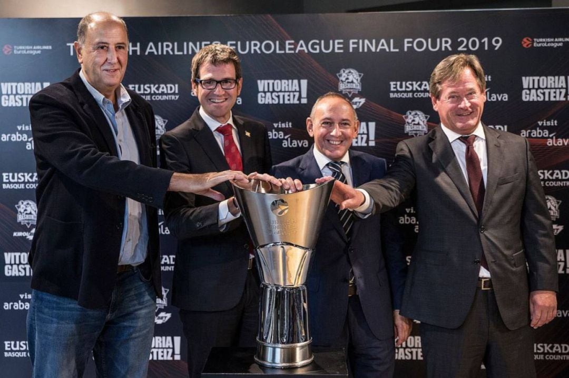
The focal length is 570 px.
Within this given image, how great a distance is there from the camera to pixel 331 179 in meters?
1.76

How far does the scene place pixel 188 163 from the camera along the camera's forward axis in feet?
8.36

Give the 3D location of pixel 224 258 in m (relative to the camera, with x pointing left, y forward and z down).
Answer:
(0.26, 2.52, 0.31)

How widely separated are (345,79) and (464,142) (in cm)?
99

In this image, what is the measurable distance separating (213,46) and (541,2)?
355cm

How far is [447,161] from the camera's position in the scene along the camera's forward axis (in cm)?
260

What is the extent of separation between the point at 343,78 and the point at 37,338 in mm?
2162

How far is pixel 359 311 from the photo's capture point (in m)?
2.55

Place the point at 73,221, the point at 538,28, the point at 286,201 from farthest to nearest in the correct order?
1. the point at 538,28
2. the point at 73,221
3. the point at 286,201

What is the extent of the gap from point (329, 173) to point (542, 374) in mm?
1884

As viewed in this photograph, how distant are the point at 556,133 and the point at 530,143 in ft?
0.53

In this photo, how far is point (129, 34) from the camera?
3.42m

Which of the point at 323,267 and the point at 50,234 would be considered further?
the point at 323,267

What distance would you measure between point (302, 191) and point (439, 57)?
2036mm

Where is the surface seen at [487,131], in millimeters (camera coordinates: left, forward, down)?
(-946, 2664, -266)

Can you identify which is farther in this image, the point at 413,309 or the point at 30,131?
the point at 30,131

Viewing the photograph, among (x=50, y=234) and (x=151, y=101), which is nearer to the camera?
(x=50, y=234)

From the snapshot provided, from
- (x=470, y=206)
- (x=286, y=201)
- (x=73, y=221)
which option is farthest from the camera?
(x=470, y=206)

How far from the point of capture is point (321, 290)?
253 centimetres

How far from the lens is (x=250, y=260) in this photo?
2586mm

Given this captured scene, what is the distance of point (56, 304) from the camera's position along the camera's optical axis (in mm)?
2096

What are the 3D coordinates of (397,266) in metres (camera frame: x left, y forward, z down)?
(-0.53, 2.68, 0.36)

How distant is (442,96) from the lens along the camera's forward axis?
2.66m
